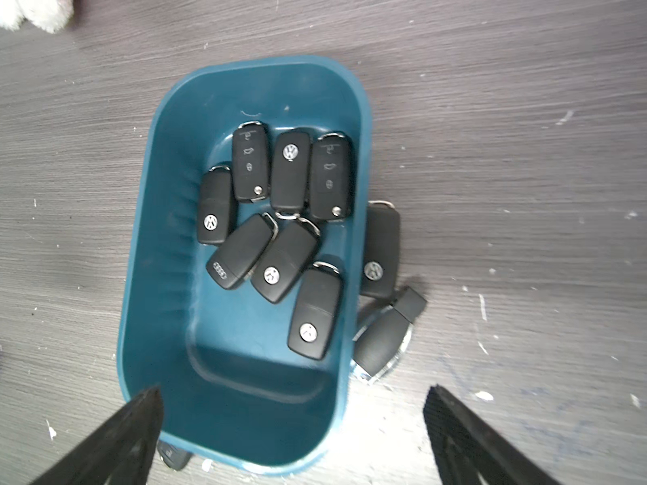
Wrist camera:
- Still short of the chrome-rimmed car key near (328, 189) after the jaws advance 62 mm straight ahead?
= Yes.
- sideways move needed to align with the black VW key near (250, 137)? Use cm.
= 4.7 to the left
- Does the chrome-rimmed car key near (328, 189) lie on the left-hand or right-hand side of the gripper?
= right
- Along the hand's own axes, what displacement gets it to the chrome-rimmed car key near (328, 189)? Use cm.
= 1.8 to the right; 2.9 up; 14.5 forward
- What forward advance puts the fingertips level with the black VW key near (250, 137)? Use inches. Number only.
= 7.3
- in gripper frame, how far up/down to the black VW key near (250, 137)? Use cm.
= 6.0 up
